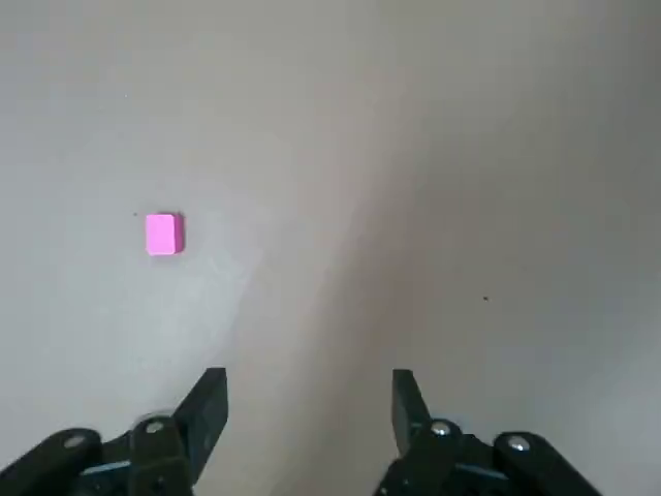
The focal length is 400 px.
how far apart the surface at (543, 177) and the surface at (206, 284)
approx. 11.3 inches
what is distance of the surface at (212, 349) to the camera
approx. 13.3 inches
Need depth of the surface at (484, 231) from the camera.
approx. 12.7 inches
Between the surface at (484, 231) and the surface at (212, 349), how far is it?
approx. 9.7 inches
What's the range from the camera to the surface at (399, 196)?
approx. 12.7 inches
